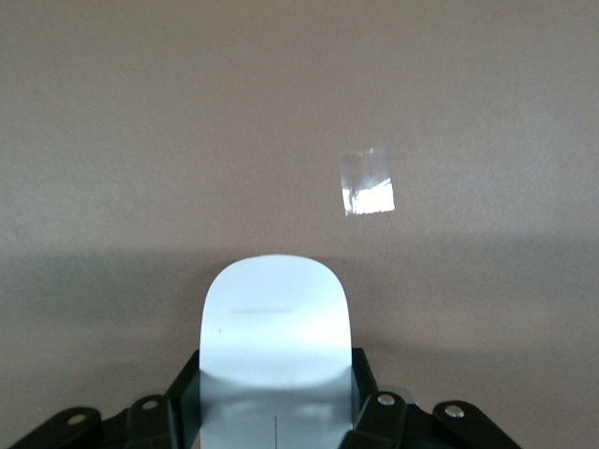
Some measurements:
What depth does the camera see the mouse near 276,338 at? Roughly 14.1 centimeters.
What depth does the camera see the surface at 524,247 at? Roughly 17.1 centimeters.
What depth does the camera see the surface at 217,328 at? Roughly 14.0 centimeters.
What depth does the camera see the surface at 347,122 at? Roughly 16.9 centimeters.
